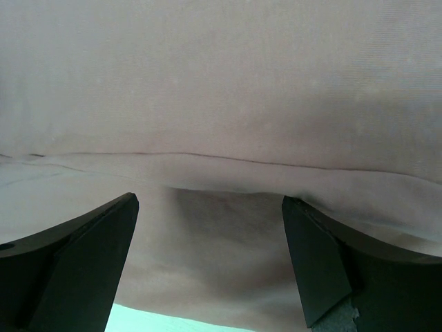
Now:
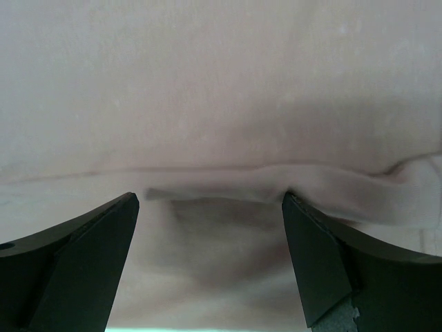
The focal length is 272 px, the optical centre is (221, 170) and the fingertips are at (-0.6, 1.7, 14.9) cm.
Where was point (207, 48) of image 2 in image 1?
[283, 27]
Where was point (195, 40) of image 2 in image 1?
[270, 17]
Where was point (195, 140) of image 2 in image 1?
[256, 128]
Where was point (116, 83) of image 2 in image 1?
[177, 60]
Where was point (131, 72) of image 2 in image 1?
[195, 49]
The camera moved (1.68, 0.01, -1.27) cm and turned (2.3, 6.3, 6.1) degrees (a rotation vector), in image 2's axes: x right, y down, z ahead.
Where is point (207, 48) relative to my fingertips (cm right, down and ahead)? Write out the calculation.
Match in image 1: (283, 27)
Lens distortion: small
Corrected for the turn = (283, 27) rotated by (-2.3, -6.3, -6.1) degrees = (237, 39)
Parallax in x = 237 - 207 = 30 px
Pixels from centre = 237 - 221 = 16 px
Depth = (focal length * move right - pixels from centre * move ahead) / parallax = (272 * 1.68 - 16 * (-1.27)) / 30 = (456.96 - (-20.32)) / 30 = 477.28 / 30 = 15.9 cm
Right of the camera = (x - centre x) * depth / focal length = (207 - 221) * 15.9 / 272 = -0.8 cm
Down from the camera = (y - centre y) * depth / focal length = (48 - 170) * 15.9 / 272 = -7.1 cm
Offset = (right, down, depth) - fingertips = (-0.8, -7.1, 15.9) - (-0.6, 1.7, 14.9) = (-0.2, -8.8, 1.0) cm
Would closing now pinch that exact spot? no
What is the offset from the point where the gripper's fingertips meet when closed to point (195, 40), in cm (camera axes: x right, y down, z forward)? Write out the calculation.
Match in image 1: (270, 17)
Lens distortion: small
Corrected for the turn = (270, 17) rotated by (-2.3, -6.3, -6.1) degrees = (224, 30)
Parallax in x = 224 - 195 = 29 px
Pixels from centre = 224 - 221 = 3 px
Depth = (focal length * move right - pixels from centre * move ahead) / parallax = (272 * 1.68 - 3 * (-1.27)) / 29 = (456.96 - (-3.81)) / 29 = 460.77 / 29 = 15.9 cm
Right of the camera = (x - centre x) * depth / focal length = (195 - 221) * 15.9 / 272 = -1.5 cm
Down from the camera = (y - centre y) * depth / focal length = (40 - 170) * 15.9 / 272 = -7.6 cm
Offset = (right, down, depth) - fingertips = (-1.5, -7.6, 15.9) - (-0.6, 1.7, 14.9) = (-0.9, -9.3, 1.0) cm
Would closing now pinch that exact spot? no
